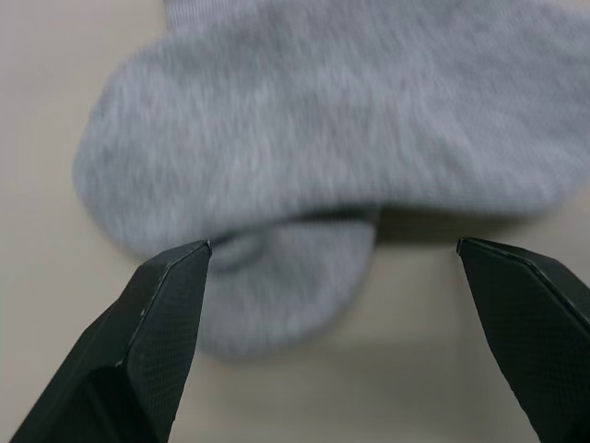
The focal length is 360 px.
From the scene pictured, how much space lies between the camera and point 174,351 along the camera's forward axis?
72 millimetres

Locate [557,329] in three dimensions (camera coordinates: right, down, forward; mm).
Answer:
(47, 19, 63)

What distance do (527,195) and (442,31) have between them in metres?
0.053

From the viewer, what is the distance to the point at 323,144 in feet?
0.328

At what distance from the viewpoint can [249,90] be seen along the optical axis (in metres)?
0.118

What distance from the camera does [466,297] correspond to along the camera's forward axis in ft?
0.313

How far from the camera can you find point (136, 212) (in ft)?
0.396

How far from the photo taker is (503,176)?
0.293ft

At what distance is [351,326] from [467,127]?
6.2 centimetres

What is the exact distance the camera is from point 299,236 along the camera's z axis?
9.8cm

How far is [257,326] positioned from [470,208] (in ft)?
0.210

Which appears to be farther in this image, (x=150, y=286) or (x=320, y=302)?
(x=320, y=302)

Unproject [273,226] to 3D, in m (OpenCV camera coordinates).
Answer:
(-0.006, 0.002, 0.099)

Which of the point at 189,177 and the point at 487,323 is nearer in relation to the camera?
the point at 487,323

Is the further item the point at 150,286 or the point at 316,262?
the point at 316,262

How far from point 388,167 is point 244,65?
0.206ft

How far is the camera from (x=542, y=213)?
0.092 meters

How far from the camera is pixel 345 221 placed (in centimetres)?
9.8

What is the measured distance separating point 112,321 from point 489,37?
4.66 inches

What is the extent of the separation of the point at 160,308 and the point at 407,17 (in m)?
0.104

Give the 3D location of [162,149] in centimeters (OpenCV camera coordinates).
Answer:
(-4.4, -2.4, 12.1)
